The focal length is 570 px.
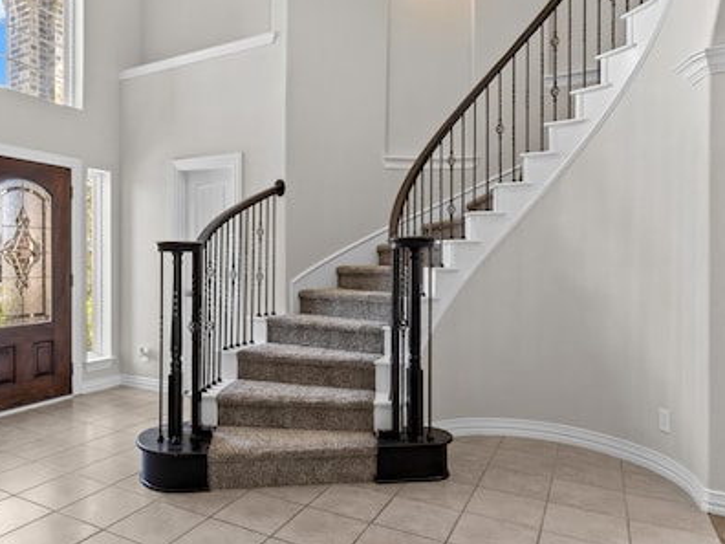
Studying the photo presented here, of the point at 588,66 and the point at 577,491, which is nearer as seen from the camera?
the point at 577,491

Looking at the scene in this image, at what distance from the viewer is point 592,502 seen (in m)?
3.13

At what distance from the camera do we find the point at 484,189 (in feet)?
16.9

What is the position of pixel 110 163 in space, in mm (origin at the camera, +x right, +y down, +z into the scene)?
(-2455, -1055, 5274)

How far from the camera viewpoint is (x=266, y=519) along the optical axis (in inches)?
107

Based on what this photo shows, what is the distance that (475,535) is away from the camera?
8.82 feet

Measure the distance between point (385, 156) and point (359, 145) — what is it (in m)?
0.26

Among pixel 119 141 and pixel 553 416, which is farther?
pixel 119 141

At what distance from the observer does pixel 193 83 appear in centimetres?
503

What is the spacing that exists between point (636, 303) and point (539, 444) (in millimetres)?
1100

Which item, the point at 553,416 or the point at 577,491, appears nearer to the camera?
the point at 577,491

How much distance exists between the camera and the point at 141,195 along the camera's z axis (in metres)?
5.29

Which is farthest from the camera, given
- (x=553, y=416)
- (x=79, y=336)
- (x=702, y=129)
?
(x=79, y=336)

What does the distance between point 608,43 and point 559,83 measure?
473 mm

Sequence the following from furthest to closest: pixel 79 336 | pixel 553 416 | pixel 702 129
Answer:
pixel 79 336 → pixel 553 416 → pixel 702 129

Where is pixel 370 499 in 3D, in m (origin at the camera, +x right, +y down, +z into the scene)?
(0.03, 1.17, 3.02)

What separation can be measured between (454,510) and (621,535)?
72 centimetres

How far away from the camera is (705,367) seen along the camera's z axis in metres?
3.12

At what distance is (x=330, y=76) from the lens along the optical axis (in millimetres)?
4827

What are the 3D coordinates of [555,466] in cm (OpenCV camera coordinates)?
(112, 115, 362)

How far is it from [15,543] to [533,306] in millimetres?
3274

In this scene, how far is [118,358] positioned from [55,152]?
203cm

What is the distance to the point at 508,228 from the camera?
4.01 metres
